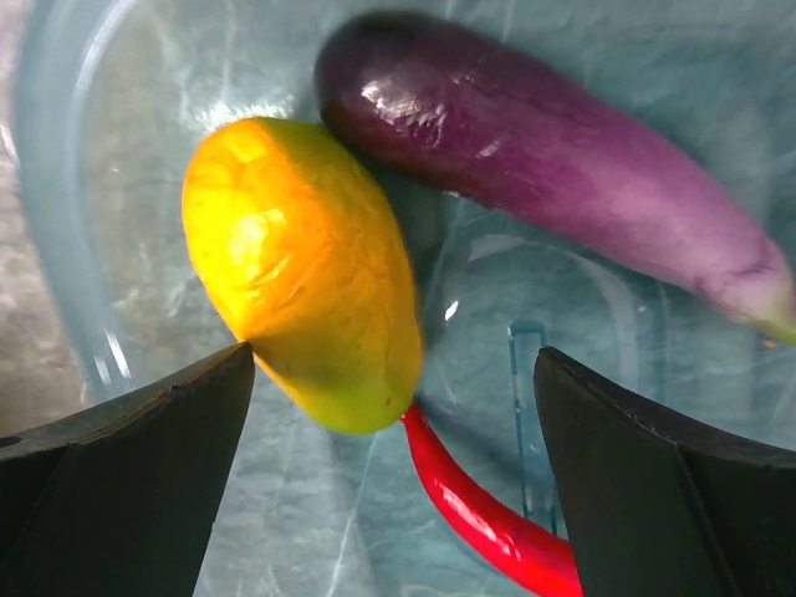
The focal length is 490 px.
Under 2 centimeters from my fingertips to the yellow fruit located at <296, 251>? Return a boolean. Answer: False
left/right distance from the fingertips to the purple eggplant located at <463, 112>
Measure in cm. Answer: Right by 1.9 centimeters
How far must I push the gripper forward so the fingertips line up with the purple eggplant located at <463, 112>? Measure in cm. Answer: Approx. 3.5 centimeters
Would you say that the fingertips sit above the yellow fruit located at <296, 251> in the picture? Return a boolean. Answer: False
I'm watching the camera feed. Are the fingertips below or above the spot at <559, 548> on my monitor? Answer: Above
